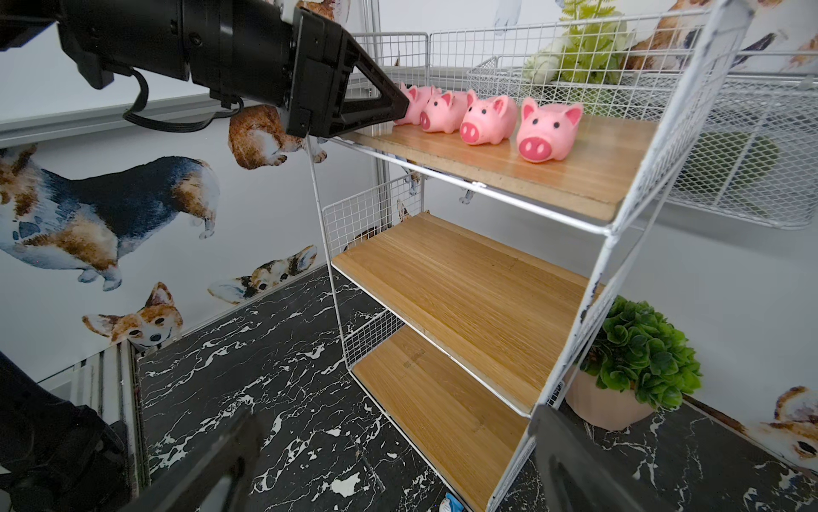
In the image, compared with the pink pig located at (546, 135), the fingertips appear lower.
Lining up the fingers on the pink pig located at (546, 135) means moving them 8.5 cm right and 7.4 cm up.
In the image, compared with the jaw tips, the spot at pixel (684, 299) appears higher.
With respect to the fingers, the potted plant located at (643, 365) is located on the right.
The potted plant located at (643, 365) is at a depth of 34.1 cm.
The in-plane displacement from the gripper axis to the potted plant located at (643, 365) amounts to 29.2 cm right and 17.0 cm down.
